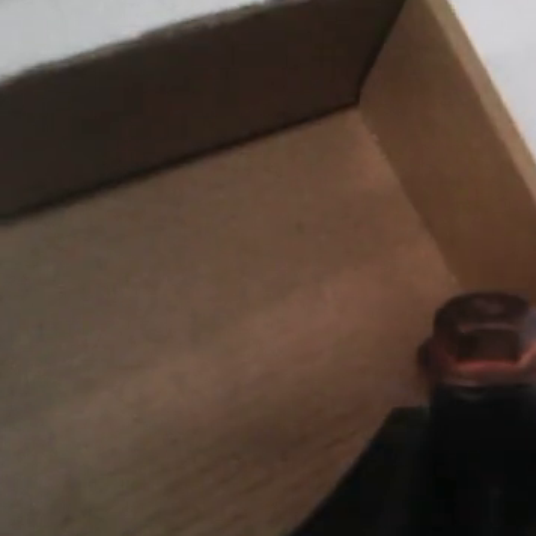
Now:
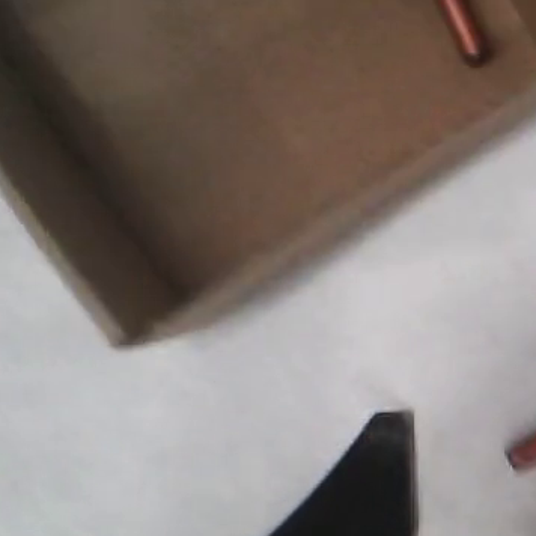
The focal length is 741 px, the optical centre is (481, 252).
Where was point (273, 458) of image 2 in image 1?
out of view
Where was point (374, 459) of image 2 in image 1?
on the gripper
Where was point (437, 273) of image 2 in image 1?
out of view
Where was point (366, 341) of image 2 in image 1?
out of view
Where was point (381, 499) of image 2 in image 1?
on the gripper
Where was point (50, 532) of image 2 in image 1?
out of view
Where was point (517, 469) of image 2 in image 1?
out of view
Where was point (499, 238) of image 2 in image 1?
out of view
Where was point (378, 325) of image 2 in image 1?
out of view
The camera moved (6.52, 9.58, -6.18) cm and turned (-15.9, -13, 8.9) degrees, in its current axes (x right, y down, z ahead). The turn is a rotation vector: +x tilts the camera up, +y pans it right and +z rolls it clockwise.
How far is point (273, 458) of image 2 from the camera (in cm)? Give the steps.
Same point in image 1: out of view, so can't triangulate
Depth ≈ 22.6 cm
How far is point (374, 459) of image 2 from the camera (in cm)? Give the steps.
Same point in image 1: it moves with the camera, so can't triangulate
Depth ≈ 9.6 cm
